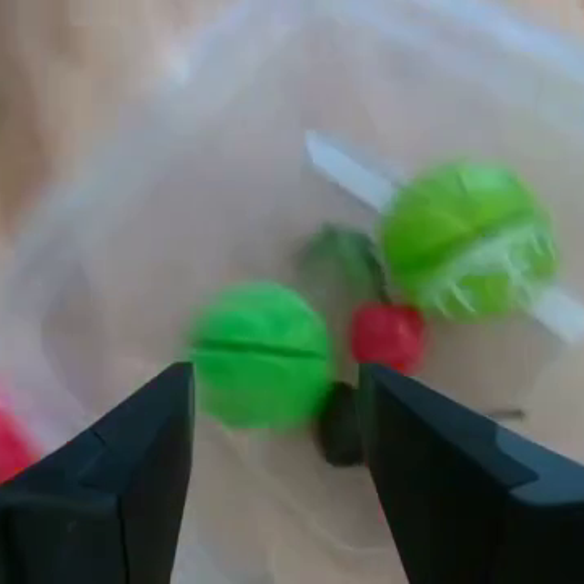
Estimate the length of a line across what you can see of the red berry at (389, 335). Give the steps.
Real size ≈ 2.5 cm
Endpoints: (349, 325), (424, 345)
Apparent size = √((424 - 349)² + (345 - 325)²) = 78 px
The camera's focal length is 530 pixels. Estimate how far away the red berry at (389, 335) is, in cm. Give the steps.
Depth = focal length × real size / apparent size = 530 × 2.5 / 78 = 17.0 cm
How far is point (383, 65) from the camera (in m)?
0.22
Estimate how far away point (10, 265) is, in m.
0.24
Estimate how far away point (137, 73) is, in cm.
25.3
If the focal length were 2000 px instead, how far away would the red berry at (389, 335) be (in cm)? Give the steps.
Depth = focal length × real size / apparent size = 2000 × 2.5 / 78 = 64.1 cm
